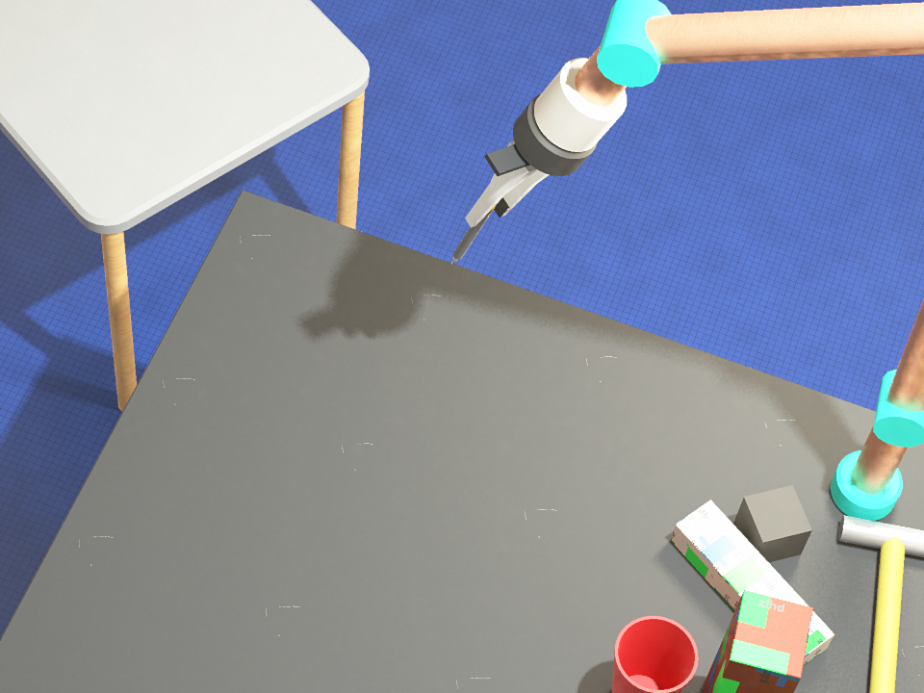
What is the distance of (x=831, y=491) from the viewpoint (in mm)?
2289

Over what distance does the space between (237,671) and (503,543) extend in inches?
11.99

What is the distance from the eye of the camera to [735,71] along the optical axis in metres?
3.470

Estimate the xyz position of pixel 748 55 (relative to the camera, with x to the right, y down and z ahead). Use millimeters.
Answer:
(235, -239, 1787)

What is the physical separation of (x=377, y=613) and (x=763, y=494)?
1.353ft

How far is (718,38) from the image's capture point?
5.872ft

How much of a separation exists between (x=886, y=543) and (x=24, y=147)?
1181 mm

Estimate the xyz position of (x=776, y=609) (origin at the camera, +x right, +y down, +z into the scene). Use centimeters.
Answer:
(28.8, 24.1, 199.4)

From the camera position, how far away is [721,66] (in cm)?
347.3

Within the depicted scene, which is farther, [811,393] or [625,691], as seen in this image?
[811,393]

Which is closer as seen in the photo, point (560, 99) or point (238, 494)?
point (560, 99)

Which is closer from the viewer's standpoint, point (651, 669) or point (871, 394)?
point (651, 669)

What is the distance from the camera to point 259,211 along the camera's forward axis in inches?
95.66

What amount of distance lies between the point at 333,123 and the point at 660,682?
4.697ft

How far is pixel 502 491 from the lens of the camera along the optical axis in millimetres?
2263

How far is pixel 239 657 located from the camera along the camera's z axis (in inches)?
84.19

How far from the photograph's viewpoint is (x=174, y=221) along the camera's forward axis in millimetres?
3226
